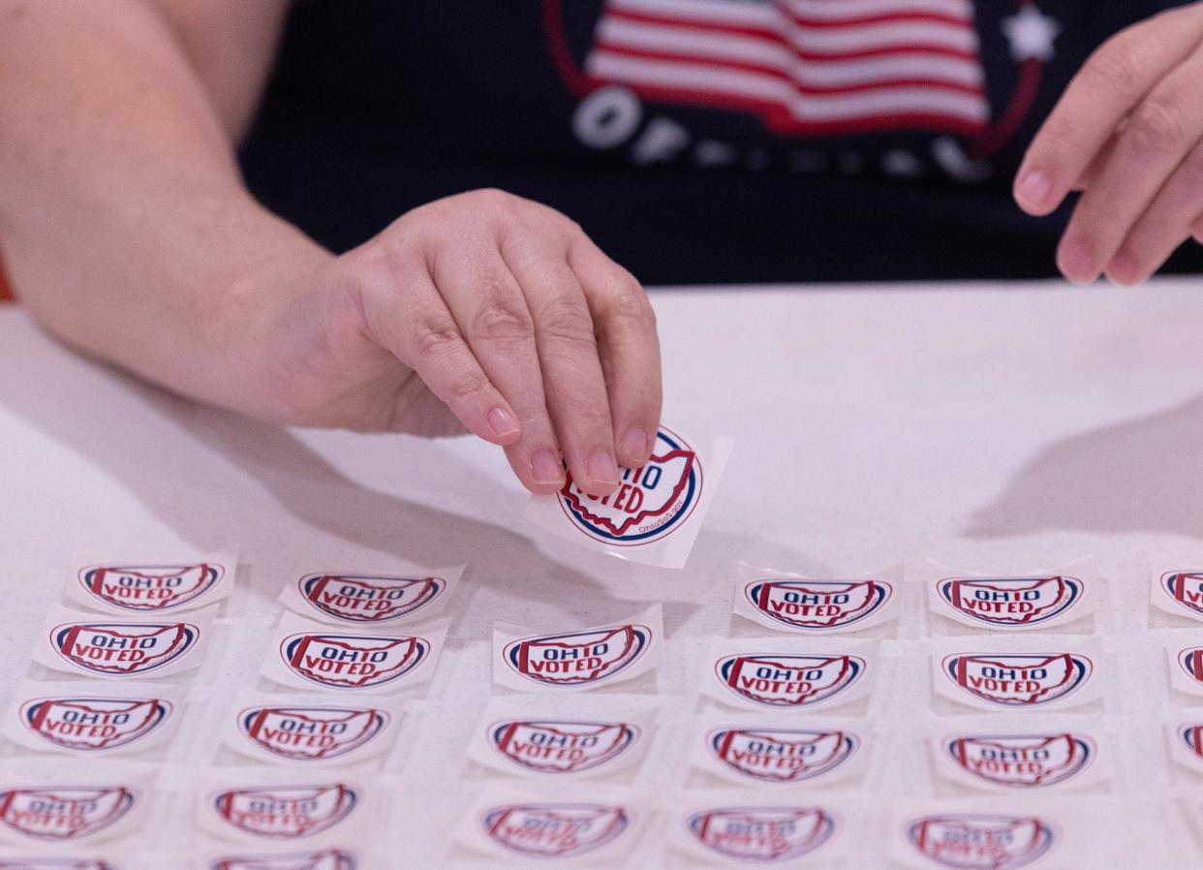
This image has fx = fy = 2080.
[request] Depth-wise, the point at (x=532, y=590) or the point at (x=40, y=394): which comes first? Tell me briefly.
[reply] The point at (x=532, y=590).
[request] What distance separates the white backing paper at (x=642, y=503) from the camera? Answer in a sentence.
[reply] The white backing paper at (x=642, y=503) sits about 65.6 cm away.
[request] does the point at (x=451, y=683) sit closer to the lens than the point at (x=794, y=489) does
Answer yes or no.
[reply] Yes.
